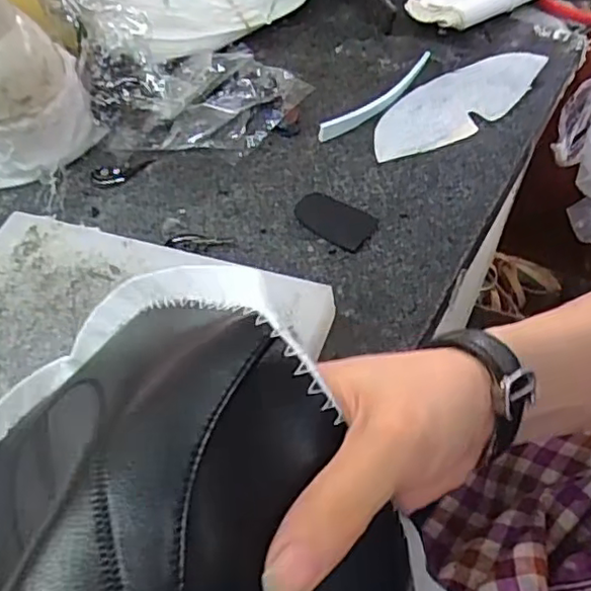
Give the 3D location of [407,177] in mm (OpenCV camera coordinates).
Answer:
(71, -75, 399)

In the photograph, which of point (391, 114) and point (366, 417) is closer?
point (366, 417)

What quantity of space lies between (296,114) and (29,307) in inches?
8.15

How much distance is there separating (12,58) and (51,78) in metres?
0.023

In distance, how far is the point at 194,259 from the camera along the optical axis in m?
0.344

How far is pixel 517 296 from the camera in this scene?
1012 mm

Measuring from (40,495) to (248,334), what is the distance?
103mm

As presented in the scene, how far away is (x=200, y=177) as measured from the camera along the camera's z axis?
42.0cm

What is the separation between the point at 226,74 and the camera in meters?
0.439

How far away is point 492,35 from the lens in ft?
1.543

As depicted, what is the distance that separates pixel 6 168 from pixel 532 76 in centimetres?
36.0

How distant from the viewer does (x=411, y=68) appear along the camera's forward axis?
1.491 ft

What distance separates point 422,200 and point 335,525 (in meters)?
0.248

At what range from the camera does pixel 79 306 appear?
0.335m

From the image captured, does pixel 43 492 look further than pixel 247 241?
No

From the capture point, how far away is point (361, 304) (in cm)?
34.8

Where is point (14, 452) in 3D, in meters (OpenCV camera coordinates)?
(-0.121, 0.068, 0.286)

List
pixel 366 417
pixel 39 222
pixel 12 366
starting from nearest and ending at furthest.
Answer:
pixel 366 417 < pixel 12 366 < pixel 39 222

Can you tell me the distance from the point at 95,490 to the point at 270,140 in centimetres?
28.9

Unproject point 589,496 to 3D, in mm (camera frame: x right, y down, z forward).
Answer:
(197, 134, 413)

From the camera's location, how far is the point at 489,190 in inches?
15.10

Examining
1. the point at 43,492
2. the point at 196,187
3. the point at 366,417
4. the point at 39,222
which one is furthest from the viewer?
the point at 196,187
